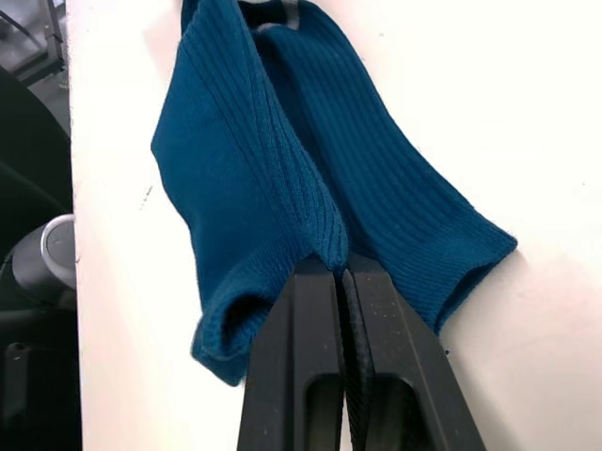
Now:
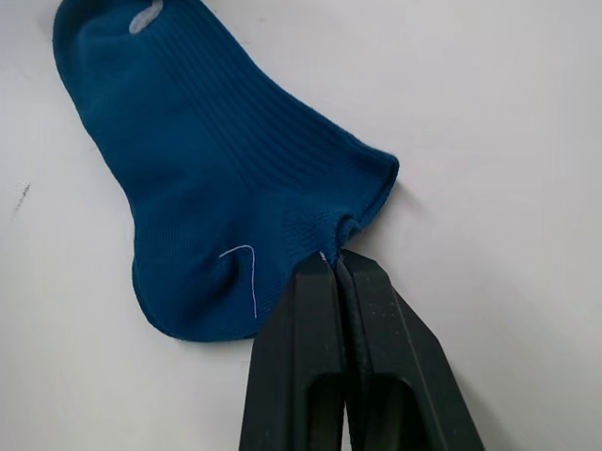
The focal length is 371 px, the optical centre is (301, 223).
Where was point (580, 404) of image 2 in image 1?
out of view
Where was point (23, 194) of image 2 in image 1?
[145, 194]
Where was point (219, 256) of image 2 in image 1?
hidden
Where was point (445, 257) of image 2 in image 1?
[570, 341]
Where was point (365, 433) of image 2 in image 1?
on the gripper
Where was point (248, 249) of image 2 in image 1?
hidden
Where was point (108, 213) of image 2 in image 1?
hidden
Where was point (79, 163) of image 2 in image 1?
hidden
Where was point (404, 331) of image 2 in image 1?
on the gripper
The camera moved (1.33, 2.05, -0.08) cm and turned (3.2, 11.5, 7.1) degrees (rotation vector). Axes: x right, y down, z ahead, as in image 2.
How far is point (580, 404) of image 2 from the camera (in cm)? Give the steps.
In image 1: out of view, so can't triangulate
Estimated depth ~ 9.8 cm
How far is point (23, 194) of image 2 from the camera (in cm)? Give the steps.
In image 1: (145, 194)
Lens distortion: small
Without the rotation = (145, 194) rotated by (-3.2, -11.5, -7.1) degrees = (47, 239)
Parallax in y = 239 - 194 = 45 px
Pixels from centre = 239 - 223 = 16 px
Depth = (focal length * move down - pixels from centre * move ahead) / parallax = (371 * 2.05 - 16 * (-0.08)) / 45 = (760.55 - (-1.28)) / 45 = 761.83 / 45 = 16.9 cm
